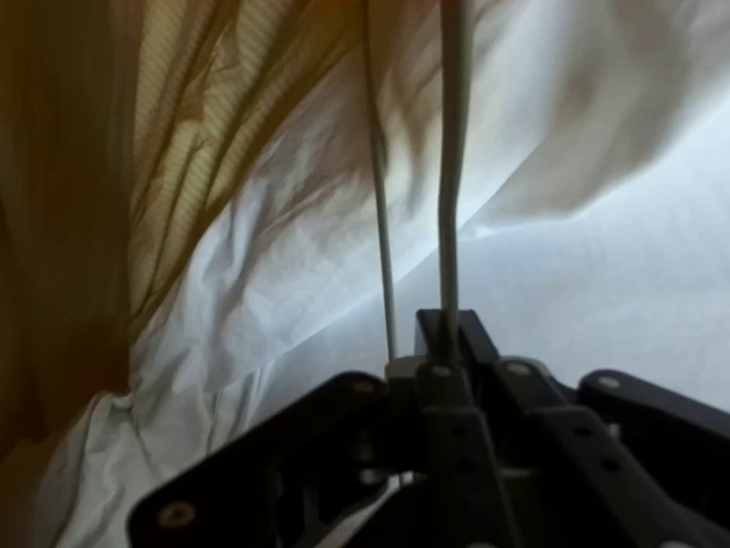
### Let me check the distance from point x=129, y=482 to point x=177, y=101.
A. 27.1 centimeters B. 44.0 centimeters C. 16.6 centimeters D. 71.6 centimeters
B

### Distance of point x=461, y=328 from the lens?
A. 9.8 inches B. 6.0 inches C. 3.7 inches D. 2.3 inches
B

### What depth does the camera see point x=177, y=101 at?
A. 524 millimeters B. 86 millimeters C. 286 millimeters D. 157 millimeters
A

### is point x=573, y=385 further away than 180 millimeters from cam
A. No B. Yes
B

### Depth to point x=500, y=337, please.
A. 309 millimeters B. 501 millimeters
A

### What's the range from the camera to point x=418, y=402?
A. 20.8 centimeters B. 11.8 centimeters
B

